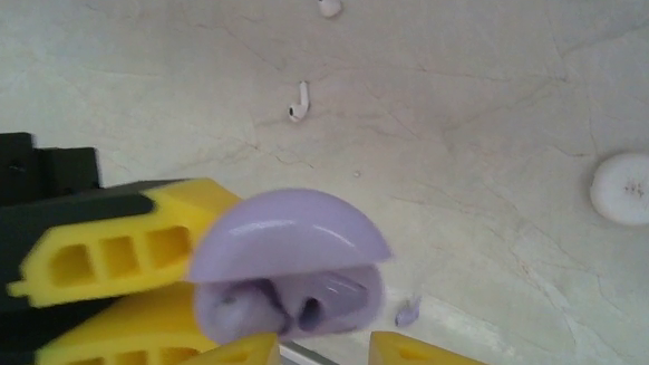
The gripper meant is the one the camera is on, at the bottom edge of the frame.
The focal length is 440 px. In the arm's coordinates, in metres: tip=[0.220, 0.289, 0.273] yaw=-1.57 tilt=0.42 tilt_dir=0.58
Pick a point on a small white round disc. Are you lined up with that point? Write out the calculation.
Small white round disc: pixel (632, 186)
Going straight down, the gripper lands at: (338, 323)
Gap right in the image ≈ 0.151 m
Gap up in the image ≈ 0.015 m
Image right, in the arm's axes = (cos(yaw), sin(yaw)) = (cos(-1.57), sin(-1.57)) = (0.001, -1.000)
Image up, in the arm's axes = (-sin(yaw), cos(yaw)) = (1.000, 0.001)
Move = gap right * image right + gap up * image up = 0.151 * (0.001, -1.000) + 0.015 * (1.000, 0.001) = (0.015, -0.151) m
New position = tip + move = (0.220, 0.289) + (0.015, -0.151) = (0.235, 0.138) m
Length of the move = sqrt(0.015^2 + (-0.151)^2) = 0.152 m
Lined up (within 0.02 m)? 0.152 >= 0.02, so no
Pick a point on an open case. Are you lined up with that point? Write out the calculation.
Open case: pixel (284, 269)
Going straight down, the gripper lands at: (338, 323)
Gap right in the image ≈ -0.008 m
Gap up in the image ≈ 0.018 m
Image right, in the arm's axes = (cos(yaw), sin(yaw)) = (cos(-1.57), sin(-1.57)) = (0.001, -1.000)
Image up, in the arm's axes = (-sin(yaw), cos(yaw)) = (1.000, 0.001)
Move = gap right * image right + gap up * image up = -0.008 * (0.001, -1.000) + 0.018 * (1.000, 0.001) = (0.018, 0.008) m
New position = tip + move = (0.220, 0.289) + (0.018, 0.008) = (0.238, 0.297) m
Length of the move = sqrt(0.018^2 + 0.008^2) = 0.01970 m
Lined up (within 0.02 m)? 0.01970 < 0.02, so yes
